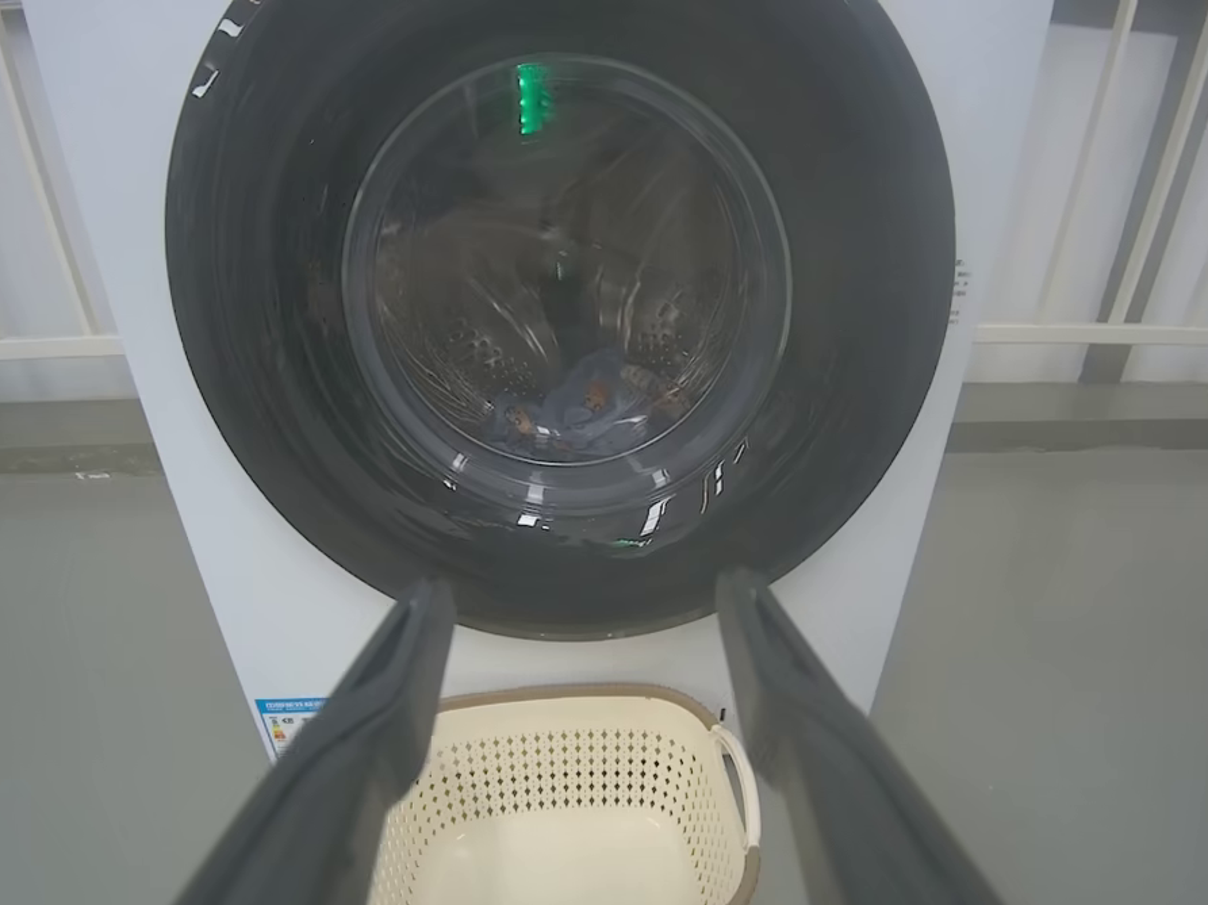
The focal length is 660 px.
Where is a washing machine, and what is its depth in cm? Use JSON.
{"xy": [608, 207], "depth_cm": 45.1}
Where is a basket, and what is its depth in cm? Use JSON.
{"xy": [571, 850], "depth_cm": 58.8}
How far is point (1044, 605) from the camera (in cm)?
90.2
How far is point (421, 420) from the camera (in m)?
0.492
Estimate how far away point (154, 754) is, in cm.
66.9
